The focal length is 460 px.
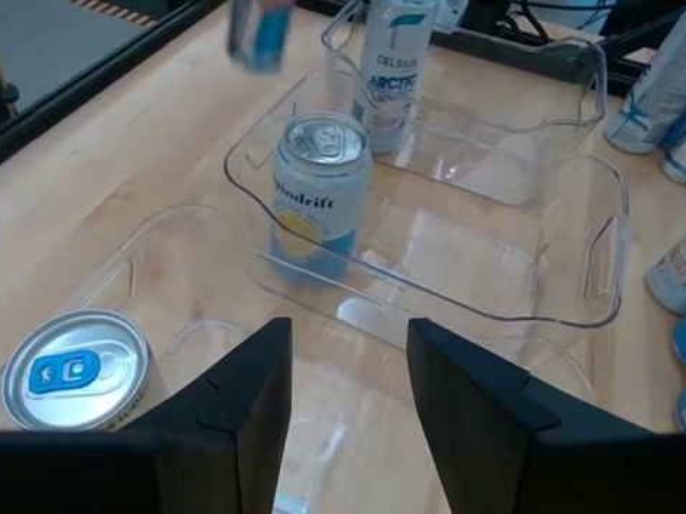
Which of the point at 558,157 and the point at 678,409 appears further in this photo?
the point at 558,157

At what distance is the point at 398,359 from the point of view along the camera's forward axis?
13.48 inches

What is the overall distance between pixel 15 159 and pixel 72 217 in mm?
104

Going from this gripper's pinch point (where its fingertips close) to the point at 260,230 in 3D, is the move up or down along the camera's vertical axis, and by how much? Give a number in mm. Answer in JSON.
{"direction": "up", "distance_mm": 43}

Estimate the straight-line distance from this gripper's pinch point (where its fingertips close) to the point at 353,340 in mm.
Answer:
241

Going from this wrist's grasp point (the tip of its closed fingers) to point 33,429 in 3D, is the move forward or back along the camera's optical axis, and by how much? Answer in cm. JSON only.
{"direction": "forward", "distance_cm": 4.2}

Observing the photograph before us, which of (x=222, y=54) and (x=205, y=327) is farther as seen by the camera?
(x=222, y=54)

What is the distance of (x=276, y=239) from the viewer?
0.34 metres

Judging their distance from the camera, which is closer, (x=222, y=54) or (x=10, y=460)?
(x=10, y=460)

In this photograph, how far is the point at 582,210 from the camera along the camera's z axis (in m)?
0.48

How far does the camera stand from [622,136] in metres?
0.54

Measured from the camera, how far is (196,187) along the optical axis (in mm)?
425

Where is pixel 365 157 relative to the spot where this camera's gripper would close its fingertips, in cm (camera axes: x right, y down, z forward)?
(1.1, -8.5, 19.3)

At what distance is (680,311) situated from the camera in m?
0.40

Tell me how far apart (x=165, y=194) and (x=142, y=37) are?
0.27 metres

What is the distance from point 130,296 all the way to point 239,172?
0.524 ft

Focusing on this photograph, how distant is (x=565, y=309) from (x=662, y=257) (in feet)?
0.34

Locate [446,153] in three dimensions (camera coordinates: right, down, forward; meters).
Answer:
(0.110, -0.111, 0.506)

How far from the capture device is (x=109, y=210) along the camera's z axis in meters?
0.39

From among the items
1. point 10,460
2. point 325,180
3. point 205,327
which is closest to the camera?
point 10,460

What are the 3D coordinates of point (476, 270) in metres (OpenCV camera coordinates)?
(0.114, 0.012, 0.406)

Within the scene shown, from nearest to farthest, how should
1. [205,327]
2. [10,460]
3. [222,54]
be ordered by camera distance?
[10,460], [205,327], [222,54]

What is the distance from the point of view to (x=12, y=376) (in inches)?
6.44

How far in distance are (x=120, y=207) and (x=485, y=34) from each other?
0.52m

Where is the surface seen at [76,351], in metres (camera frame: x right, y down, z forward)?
(-0.103, 0.037, 0.171)

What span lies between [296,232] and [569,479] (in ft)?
0.91

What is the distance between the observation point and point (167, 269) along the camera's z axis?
14.33 inches
